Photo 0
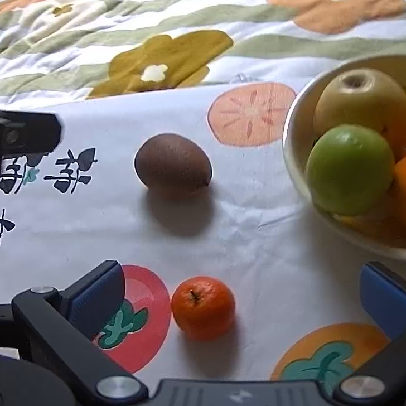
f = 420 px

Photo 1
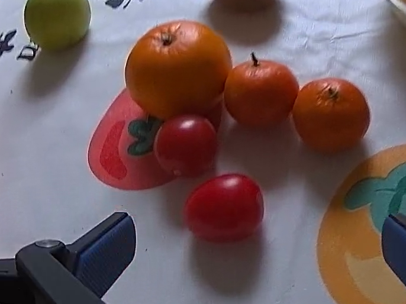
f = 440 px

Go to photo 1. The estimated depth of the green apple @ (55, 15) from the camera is 28.8 centimeters.
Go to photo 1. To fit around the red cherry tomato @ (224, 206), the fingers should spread 3.6 centimeters.
